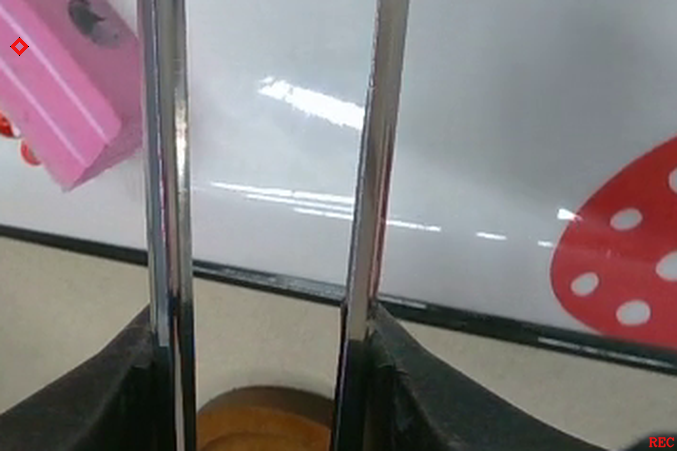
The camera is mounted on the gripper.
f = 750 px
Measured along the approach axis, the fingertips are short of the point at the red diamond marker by 76 mm.
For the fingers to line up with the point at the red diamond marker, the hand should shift 63 mm left.
